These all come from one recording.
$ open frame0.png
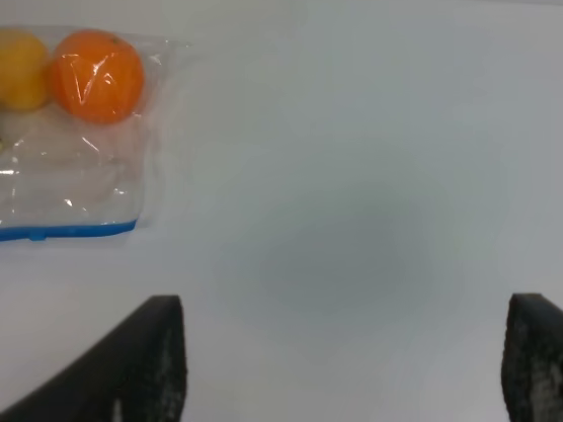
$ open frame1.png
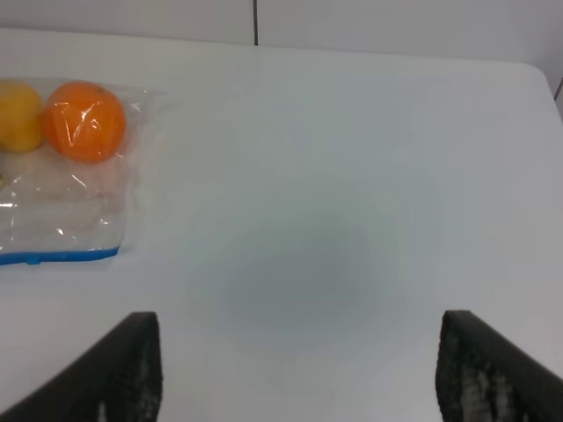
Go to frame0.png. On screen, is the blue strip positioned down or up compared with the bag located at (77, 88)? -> down
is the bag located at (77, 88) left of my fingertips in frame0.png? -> yep
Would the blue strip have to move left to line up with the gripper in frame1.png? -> nope
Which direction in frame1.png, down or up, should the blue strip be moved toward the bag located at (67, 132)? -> up
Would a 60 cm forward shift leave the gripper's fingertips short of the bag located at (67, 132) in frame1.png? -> nope
